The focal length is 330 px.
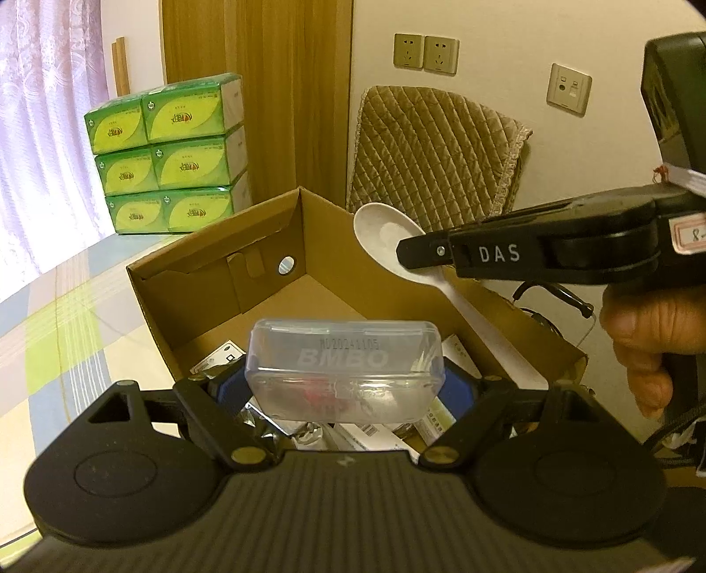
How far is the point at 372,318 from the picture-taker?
1.204ft

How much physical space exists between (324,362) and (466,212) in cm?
61.1

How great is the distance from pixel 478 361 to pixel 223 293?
0.875 ft

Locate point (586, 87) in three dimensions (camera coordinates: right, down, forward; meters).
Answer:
(0.438, -0.361, 0.401)

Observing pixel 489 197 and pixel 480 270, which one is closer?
pixel 480 270

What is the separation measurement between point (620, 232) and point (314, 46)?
2.578 feet

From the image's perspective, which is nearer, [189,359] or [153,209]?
[189,359]

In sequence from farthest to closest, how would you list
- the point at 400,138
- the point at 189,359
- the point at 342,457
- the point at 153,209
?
the point at 400,138
the point at 153,209
the point at 189,359
the point at 342,457

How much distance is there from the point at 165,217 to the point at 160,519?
0.534 meters

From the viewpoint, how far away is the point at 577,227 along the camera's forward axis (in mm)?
72

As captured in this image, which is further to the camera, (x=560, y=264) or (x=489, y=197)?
(x=489, y=197)

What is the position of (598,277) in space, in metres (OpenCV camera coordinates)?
(0.069, -0.002, 0.071)

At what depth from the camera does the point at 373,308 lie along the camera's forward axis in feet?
1.173

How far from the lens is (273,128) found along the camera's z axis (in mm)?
668

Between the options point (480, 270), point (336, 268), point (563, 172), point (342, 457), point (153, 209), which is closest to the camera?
point (342, 457)

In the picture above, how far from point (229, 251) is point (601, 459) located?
1.087 feet

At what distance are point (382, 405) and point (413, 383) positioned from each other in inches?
0.74

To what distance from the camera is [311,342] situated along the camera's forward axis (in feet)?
0.407

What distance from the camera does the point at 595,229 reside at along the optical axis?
68 mm

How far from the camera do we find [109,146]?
0.387 meters

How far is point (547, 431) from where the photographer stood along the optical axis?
60mm

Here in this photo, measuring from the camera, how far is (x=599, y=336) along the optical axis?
1.802 feet

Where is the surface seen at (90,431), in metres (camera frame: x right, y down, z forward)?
(-0.060, 0.035, 0.054)
